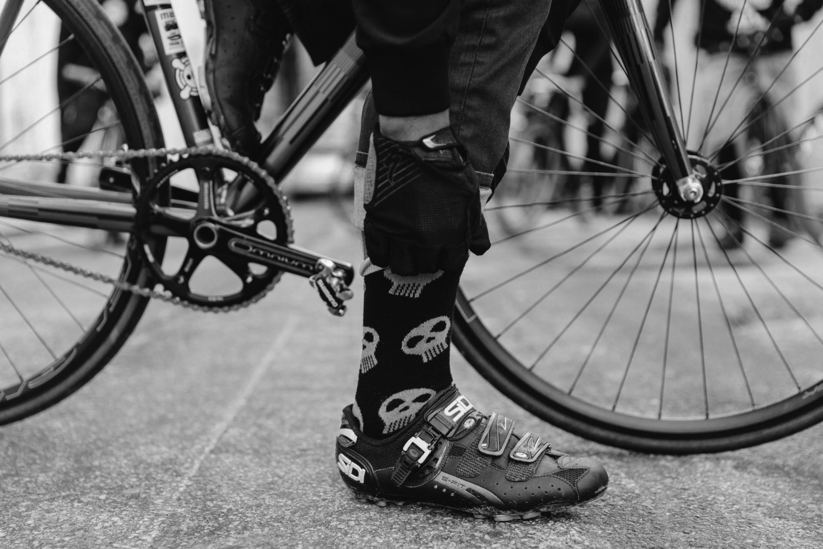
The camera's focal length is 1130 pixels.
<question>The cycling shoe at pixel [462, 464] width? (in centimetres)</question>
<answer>I'd put it at 11.6 centimetres.</answer>
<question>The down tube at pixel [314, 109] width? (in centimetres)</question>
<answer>I'd put it at 4.7 centimetres.</answer>
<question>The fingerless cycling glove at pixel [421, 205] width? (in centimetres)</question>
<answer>I'd put it at 11.2 centimetres.</answer>
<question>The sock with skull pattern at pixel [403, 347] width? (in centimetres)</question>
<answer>I'd put it at 9.3 centimetres.</answer>
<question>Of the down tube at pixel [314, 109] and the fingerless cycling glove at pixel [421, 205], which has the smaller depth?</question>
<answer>I'd say the fingerless cycling glove.</answer>
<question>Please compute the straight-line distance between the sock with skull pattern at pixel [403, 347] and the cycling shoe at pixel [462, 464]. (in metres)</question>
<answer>That's roughly 0.141 metres.</answer>
